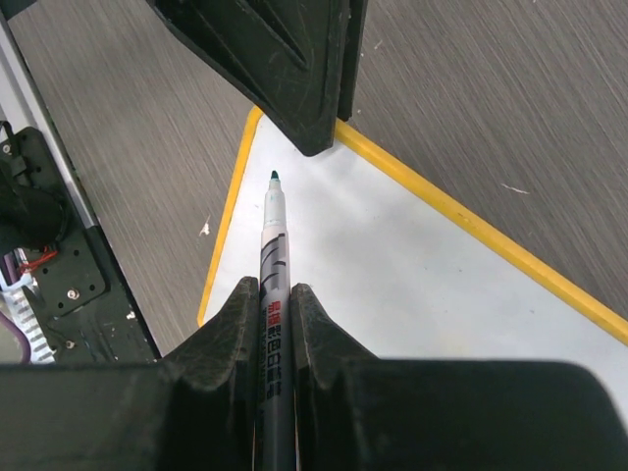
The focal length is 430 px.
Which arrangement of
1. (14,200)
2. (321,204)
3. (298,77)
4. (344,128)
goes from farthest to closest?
(14,200), (321,204), (344,128), (298,77)

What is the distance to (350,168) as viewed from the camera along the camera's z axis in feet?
0.595

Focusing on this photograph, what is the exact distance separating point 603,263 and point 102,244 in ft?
1.559

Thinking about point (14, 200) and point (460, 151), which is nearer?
point (14, 200)

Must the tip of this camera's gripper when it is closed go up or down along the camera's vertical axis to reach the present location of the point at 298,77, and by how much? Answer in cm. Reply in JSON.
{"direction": "up", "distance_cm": 7.6}

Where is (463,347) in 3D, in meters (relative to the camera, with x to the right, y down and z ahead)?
(0.079, 0.059, 0.228)

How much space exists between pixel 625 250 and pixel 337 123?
341mm

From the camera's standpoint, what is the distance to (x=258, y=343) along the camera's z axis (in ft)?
0.380

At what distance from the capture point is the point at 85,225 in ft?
1.403

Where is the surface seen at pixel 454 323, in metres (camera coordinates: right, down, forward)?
(0.071, 0.044, 0.219)

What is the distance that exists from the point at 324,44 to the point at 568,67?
355mm

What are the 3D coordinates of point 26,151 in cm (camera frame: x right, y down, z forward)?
(-30.8, -9.0, 43.2)

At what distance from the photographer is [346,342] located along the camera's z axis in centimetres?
9.2

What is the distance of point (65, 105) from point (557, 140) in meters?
0.495

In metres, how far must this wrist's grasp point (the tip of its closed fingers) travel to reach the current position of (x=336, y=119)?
0.069

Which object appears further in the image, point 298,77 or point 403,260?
point 403,260

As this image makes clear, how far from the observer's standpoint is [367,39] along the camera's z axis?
1.369ft

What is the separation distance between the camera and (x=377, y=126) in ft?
1.348

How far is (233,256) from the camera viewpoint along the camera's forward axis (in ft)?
0.841

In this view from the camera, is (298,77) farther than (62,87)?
No

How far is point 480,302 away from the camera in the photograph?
201 millimetres

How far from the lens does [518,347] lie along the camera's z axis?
0.209m

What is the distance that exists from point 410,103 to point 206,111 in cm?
20.1

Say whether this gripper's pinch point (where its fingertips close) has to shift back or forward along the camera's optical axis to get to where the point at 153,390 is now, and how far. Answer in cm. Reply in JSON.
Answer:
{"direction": "back", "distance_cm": 11.3}

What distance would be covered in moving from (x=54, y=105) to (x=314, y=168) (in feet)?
1.306

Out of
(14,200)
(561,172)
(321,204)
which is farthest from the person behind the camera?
(561,172)

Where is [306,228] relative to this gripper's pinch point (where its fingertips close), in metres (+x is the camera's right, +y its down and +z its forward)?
(0.009, -0.024, 0.065)
